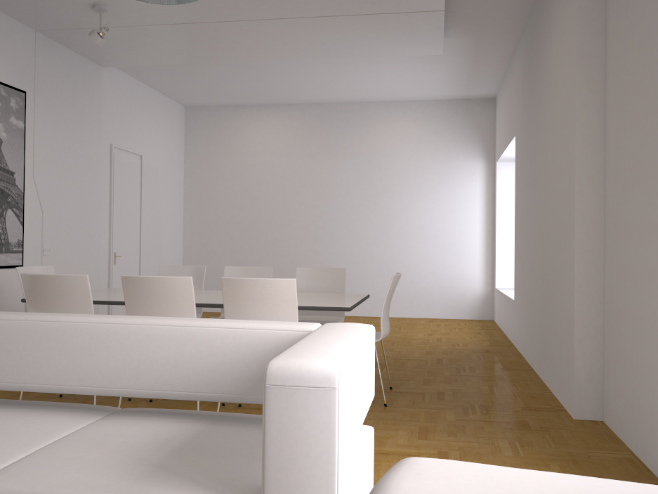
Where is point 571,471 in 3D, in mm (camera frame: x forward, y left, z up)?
(3150, -1228, -1132)

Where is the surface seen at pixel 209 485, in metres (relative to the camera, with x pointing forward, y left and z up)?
(1.57, 0.30, -0.60)

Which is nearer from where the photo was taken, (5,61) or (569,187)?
(569,187)

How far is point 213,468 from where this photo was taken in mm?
1679

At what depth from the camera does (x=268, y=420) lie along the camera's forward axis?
1.43 metres

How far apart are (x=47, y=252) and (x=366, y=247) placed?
5.00 m

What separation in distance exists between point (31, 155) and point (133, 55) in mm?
1715

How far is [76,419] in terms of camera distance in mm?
2134

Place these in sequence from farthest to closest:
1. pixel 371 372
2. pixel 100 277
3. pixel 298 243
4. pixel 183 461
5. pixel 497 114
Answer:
pixel 298 243, pixel 497 114, pixel 100 277, pixel 371 372, pixel 183 461

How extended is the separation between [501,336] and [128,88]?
6.08 metres

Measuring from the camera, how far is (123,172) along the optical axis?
338 inches

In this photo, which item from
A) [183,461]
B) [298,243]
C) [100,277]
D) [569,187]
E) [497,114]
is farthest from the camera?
[298,243]

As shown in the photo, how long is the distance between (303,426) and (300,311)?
437 centimetres

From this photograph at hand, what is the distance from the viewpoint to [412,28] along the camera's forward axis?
20.4 ft

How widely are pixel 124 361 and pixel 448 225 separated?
822 cm

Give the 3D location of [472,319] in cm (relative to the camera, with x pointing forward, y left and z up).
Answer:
(985, -227, -114)

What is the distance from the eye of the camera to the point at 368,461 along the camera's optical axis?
6.51 feet

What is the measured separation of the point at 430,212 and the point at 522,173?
3314 mm

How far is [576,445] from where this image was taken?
11.7 feet

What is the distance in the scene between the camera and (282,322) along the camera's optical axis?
216 centimetres

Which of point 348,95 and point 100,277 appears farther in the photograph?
point 348,95

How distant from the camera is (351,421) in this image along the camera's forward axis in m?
1.57
